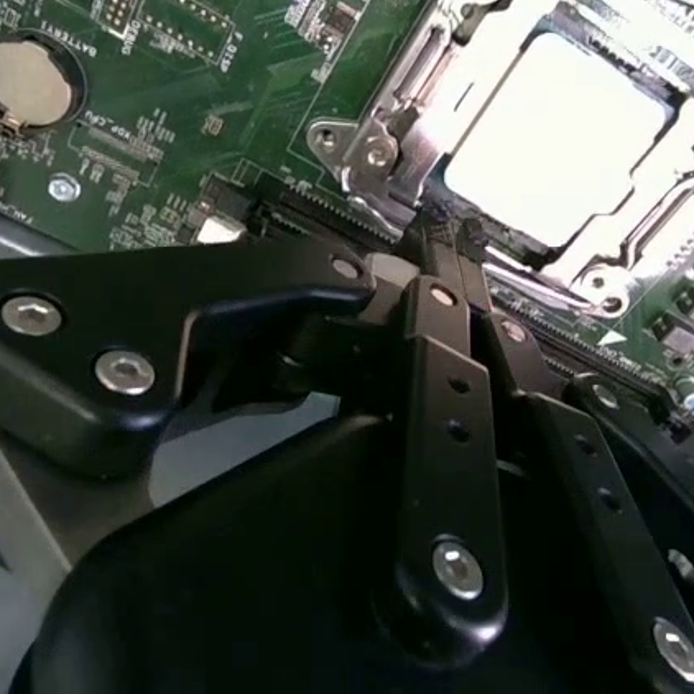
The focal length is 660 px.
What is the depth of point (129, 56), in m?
0.152
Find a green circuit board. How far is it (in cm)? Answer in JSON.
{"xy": [194, 53], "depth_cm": 15.2}
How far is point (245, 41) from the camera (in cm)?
15.0
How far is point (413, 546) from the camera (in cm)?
6.3
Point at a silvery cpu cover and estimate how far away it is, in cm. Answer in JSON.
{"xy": [407, 102], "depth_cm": 15.2}
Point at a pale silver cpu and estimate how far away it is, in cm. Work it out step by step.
Location: (555, 135)
Edges: (505, 223), (611, 67)
Span in the image = √((611 − 505)² + (223 − 67)²) = 189 px
Actual span ≈ 4.4 cm
Depth = focal length × actual span / span in the image = 660 × 4.4 / 189 = 15.4 cm
